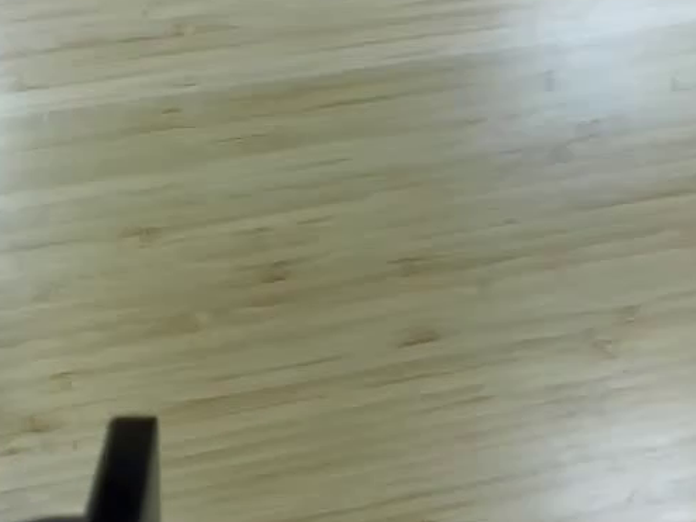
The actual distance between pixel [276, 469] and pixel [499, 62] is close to 20.4 centimetres.
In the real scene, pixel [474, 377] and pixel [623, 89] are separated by 14.5 centimetres, point to point.
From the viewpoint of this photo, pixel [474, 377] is 48.0 centimetres away.
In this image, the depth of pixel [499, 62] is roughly 46.4 centimetres.
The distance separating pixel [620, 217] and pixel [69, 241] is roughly 24.9 centimetres.
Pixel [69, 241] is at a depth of 42.2 centimetres.
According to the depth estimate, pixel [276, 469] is 45.9 centimetres from the camera.
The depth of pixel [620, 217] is 48.8 centimetres.
